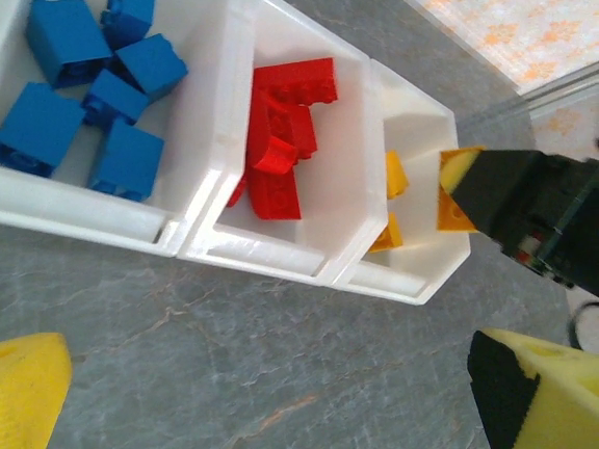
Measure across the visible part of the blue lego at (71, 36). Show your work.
Real size ≈ 4.1 cm
Edges: (34, 55), (96, 24)
Size in pixels = √((96 − 34)² + (55 − 24)²) = 69 px
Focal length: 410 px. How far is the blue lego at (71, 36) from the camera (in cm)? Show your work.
Depth = focal length × real size / size in pixels = 410 × 4.1 / 69 = 24.4 cm
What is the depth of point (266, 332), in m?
0.30
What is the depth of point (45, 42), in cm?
23.0
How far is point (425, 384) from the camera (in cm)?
38.6
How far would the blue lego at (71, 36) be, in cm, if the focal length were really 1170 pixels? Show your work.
Depth = focal length × real size / size in pixels = 1170 × 4.1 / 69 = 69.5 cm
